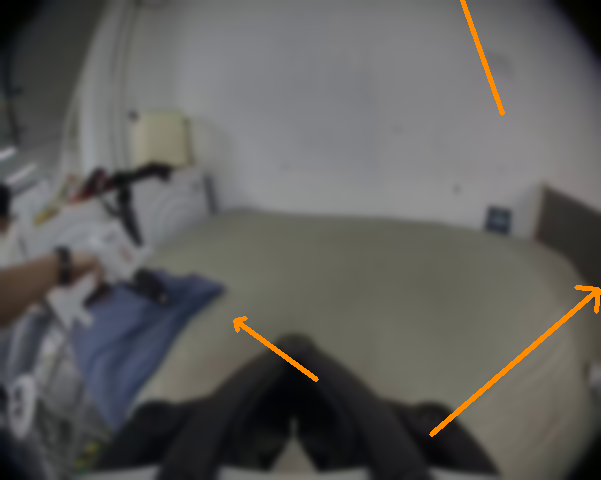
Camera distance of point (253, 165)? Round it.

about 121cm

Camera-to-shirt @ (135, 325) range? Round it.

about 33cm

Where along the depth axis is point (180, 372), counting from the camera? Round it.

about 26cm

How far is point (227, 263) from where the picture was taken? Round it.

about 61cm

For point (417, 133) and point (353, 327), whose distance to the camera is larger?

point (417, 133)

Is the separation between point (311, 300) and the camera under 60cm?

yes

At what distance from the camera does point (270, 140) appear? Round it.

about 110cm

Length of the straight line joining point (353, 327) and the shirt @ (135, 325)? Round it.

about 48cm

